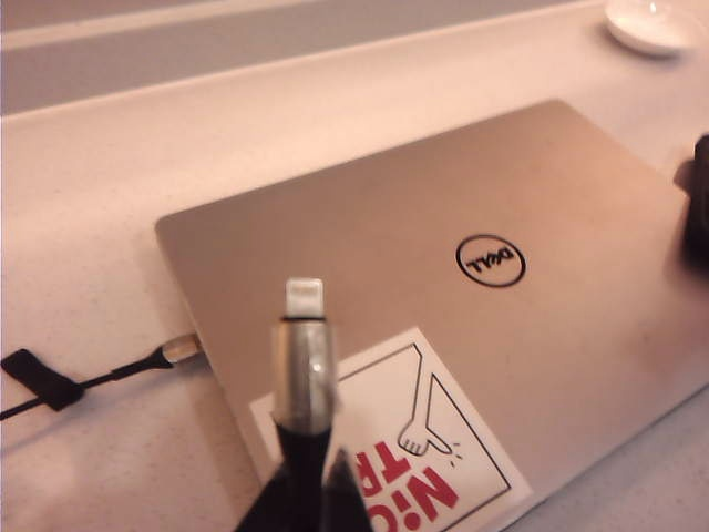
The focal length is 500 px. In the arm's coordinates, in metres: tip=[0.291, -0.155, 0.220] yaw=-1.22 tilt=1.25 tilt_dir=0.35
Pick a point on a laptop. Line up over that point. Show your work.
Laptop: at (443, 321)
Going straight down, the gripper lands at: (314, 468)
Gap right in the image ~ 0.054 m
Gap up in the image ~ 0.121 m
Image right, in the arm's axes = (cos(yaw), sin(yaw)) = (cos(-1.22), sin(-1.22)) = (0.344, -0.939)
Image up, in the arm's axes = (-sin(yaw), cos(yaw)) = (0.939, 0.344)
Move = gap right * image right + gap up * image up = 0.054 * (0.344, -0.939) + 0.121 * (0.939, 0.344) = (0.132, -0.009) m
New position = tip + move = (0.291, -0.155) + (0.132, -0.009) = (0.423, -0.164) m
Distance to move = sqrt(0.132**2 + (-0.009)**2) = 0.132 m
Lined up to begin with (within 0.02 m)? 0.132 >= 0.02, so no
